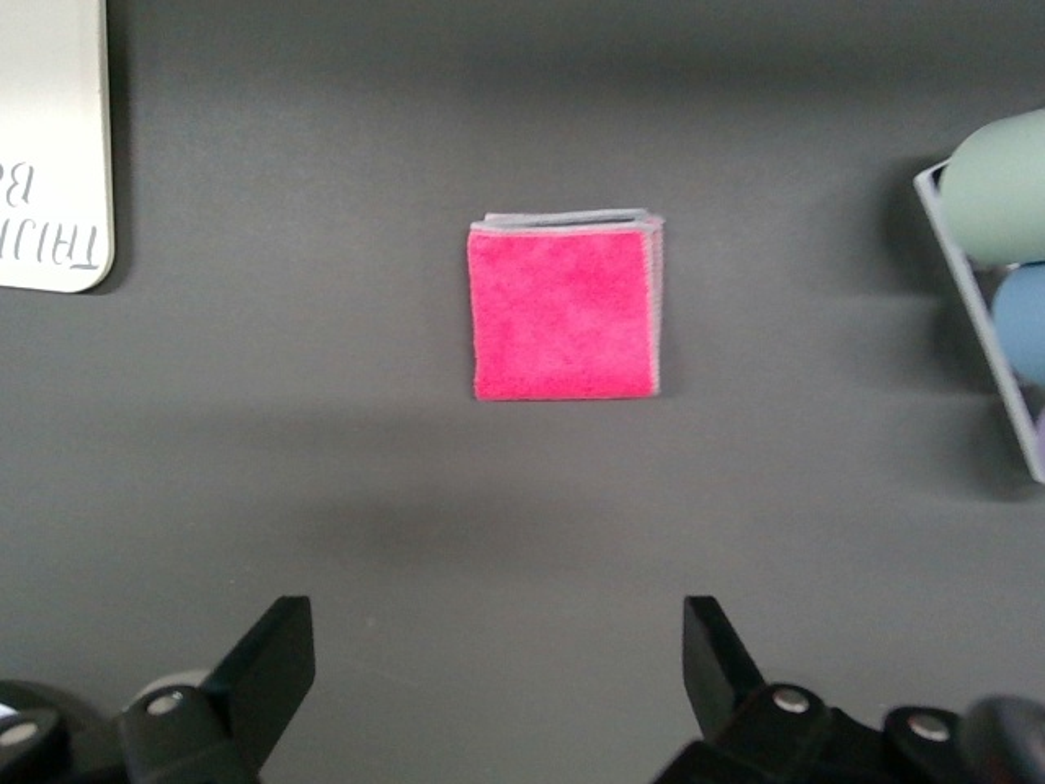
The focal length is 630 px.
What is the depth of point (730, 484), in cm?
43.5
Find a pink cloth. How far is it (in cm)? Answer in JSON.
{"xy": [567, 316], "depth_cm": 40.6}
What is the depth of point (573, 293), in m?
0.405
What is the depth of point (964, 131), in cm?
38.4
